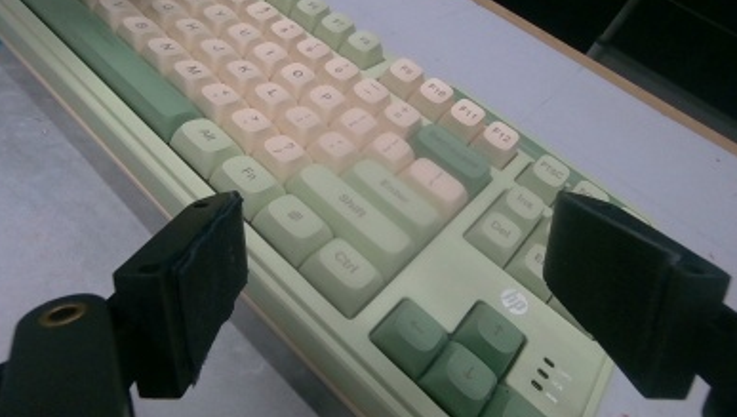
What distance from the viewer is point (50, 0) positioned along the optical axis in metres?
0.177

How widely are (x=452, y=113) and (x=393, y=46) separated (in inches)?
5.29

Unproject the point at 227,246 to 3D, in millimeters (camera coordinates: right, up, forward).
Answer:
(-30, -8, 87)

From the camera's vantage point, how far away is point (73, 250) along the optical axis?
0.451 feet

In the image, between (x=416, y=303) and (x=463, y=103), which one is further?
(x=463, y=103)

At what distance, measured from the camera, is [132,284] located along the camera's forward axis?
63 millimetres

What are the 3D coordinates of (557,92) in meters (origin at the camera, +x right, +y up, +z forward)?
(0.151, 0.093, 0.331)

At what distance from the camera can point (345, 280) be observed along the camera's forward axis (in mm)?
128

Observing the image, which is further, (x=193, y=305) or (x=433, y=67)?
(x=433, y=67)

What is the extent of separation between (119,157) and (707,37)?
1.659 meters

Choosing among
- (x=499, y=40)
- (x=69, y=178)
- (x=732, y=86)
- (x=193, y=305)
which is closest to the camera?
(x=193, y=305)

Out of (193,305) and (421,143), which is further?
(421,143)

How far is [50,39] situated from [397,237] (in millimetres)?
168

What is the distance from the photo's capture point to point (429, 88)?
199 mm

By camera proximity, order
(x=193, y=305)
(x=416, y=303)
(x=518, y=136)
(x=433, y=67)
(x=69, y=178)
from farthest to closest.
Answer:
(x=433, y=67), (x=518, y=136), (x=69, y=178), (x=416, y=303), (x=193, y=305)

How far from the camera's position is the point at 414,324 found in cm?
12.5

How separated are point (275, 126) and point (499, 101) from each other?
18.5 centimetres

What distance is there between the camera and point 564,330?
14.4cm

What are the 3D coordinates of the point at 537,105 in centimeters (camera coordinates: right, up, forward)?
(12.5, 7.6, 30.6)

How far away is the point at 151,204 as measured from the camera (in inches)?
6.20

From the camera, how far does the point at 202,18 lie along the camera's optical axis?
0.200 m

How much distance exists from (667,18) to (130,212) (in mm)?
1644

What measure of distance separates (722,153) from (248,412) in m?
0.408
